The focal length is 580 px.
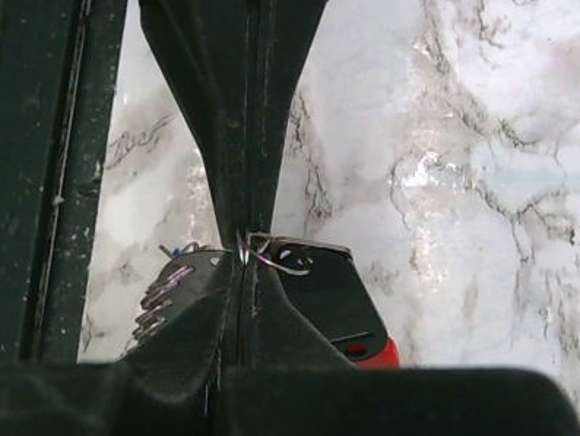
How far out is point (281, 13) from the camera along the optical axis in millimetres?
123

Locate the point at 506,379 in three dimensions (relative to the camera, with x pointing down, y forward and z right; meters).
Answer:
(0.009, 0.035, 0.013)

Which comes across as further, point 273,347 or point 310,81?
point 310,81

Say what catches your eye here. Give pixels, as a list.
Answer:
- chain [161, 293]

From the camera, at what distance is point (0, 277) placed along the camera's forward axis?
0.941 ft

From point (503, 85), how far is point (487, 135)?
27 mm

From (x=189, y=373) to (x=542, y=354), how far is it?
8.66 inches

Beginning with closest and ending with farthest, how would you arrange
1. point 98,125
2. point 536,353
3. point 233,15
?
1. point 233,15
2. point 536,353
3. point 98,125

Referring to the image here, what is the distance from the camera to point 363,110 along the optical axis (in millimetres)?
286

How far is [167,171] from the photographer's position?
28.8 centimetres

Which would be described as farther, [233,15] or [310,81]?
[310,81]

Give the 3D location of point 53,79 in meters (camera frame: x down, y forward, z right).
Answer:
(-0.076, 0.309, -0.131)

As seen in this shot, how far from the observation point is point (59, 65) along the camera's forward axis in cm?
31.1

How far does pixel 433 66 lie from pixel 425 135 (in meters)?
0.037

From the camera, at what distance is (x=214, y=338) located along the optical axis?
3.59 inches

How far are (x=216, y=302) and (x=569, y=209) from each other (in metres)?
0.213

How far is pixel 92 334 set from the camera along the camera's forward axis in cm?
27.4

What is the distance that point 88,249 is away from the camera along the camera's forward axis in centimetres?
28.9
